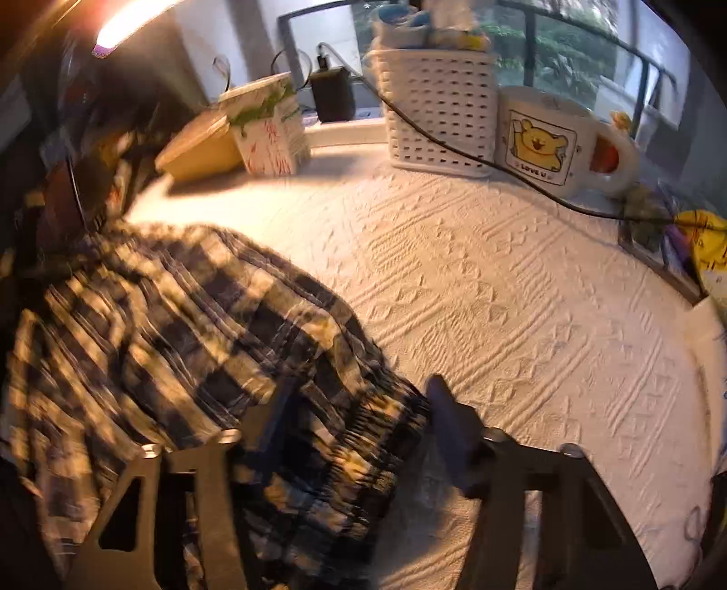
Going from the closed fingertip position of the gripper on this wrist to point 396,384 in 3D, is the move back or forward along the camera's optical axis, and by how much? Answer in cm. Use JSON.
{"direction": "back", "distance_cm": 2.1}

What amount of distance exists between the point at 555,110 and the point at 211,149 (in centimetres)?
32.4

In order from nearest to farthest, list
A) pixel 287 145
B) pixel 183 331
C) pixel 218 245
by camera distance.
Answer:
pixel 183 331
pixel 218 245
pixel 287 145

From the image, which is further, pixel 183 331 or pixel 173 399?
pixel 183 331

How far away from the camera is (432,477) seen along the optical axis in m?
0.098

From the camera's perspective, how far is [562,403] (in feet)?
0.332

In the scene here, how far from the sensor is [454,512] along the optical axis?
0.087 meters

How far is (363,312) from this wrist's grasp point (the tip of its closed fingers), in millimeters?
40

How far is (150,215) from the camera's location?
0.278m

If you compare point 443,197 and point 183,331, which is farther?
point 443,197

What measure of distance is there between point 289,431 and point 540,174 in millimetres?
241

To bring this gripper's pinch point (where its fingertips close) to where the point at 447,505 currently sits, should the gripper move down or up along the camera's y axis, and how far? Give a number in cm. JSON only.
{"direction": "down", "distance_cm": 4.2}

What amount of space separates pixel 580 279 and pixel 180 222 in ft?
1.173

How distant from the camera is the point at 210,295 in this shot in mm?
143

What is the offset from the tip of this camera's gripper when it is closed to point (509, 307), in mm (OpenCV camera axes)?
(78, -39, 5)

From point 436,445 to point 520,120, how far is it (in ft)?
0.734

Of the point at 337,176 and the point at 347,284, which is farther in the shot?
the point at 337,176

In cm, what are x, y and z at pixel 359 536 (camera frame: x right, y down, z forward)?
(-0.1, 8.1, 7.7)

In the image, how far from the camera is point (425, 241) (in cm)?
16.9

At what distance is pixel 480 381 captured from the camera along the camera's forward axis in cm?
11.7

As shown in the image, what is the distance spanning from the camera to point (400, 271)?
0.521ft

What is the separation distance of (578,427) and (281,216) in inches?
9.49

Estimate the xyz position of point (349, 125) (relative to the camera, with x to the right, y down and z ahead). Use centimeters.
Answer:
(-1.3, -20.2, 25.4)

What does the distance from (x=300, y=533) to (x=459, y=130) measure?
0.846 ft

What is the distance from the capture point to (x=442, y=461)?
101 millimetres

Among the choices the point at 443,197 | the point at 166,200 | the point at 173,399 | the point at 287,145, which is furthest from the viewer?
the point at 166,200

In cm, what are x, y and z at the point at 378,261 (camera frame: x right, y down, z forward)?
(1.0, -3.0, 16.6)
